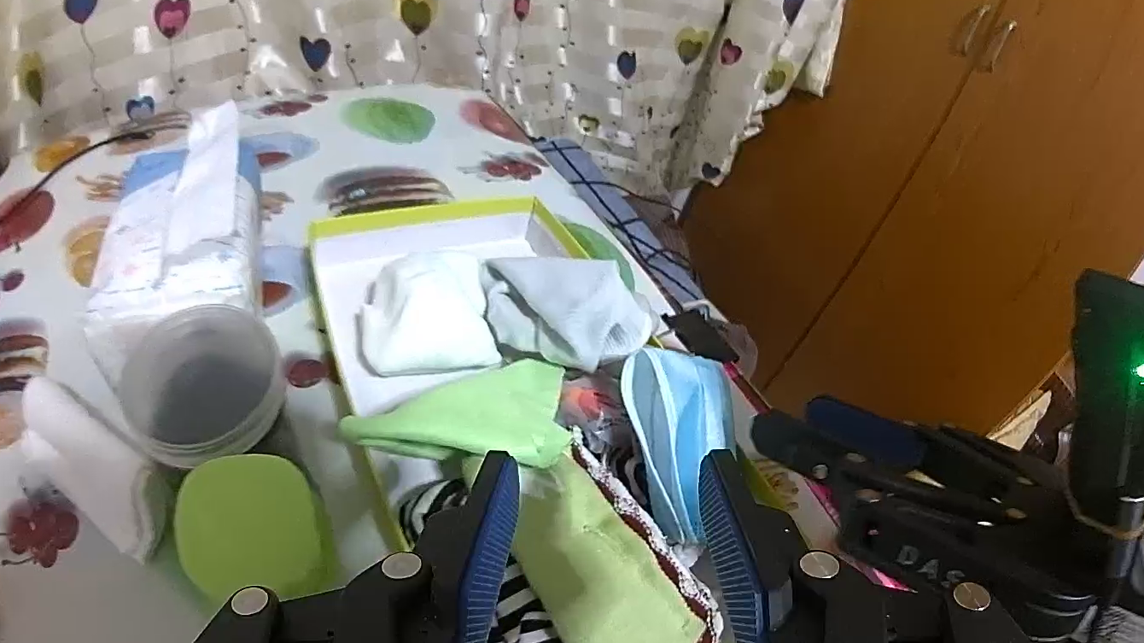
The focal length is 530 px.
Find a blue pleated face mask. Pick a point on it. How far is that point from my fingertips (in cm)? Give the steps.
Where the fingertips would meet: pixel (604, 465), depth ≈ 13.1 cm
Blue pleated face mask: pixel (675, 397), depth ≈ 21.4 cm
Forward = object depth − fingertip depth = 21.4 − 13.1 = 8.3 cm
Right of the fingertips ≈ 2.9 cm
Down from the fingertips ≈ -0.6 cm
Total distance = √(forward² + right² + down²) = √(8.3² + 2.9² + (-0.6)²) = 8.8 cm
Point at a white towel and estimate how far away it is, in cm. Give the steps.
Position in the image: (571, 312)
Edges: (487, 314), (651, 314)
Apparent size = 651 − 487 = 164 px
Actual size ≈ 7.7 cm
Distance from the camera = focal length × actual size ÷ apparent size = 530 × 7.7 ÷ 164 = 24.9 cm
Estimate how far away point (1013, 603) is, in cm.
9.3
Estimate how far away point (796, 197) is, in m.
0.945
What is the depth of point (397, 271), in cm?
23.8
